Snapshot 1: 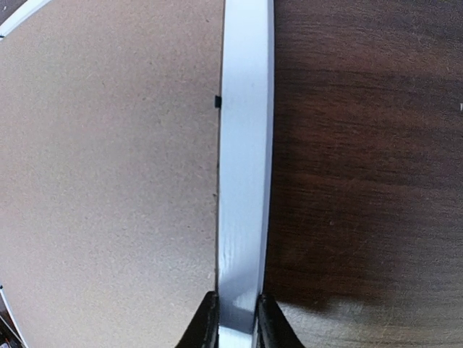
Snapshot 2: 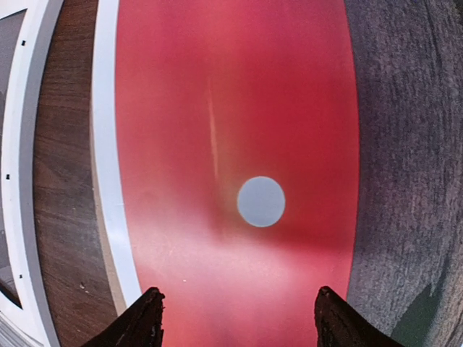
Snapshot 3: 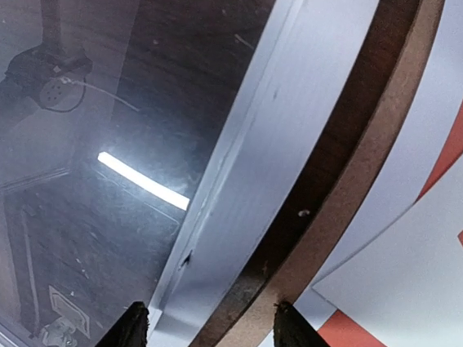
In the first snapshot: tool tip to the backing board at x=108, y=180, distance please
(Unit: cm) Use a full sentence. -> The Euclidean distance from the gripper fingertips to the backing board at x=108, y=180 is 8.5cm.
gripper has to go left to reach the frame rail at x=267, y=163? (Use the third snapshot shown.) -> no
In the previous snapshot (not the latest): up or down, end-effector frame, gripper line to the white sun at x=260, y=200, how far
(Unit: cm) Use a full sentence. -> In the gripper's frame, the white sun at x=260, y=200 sits relative to its pointing line, up or down, at 2.5cm up.
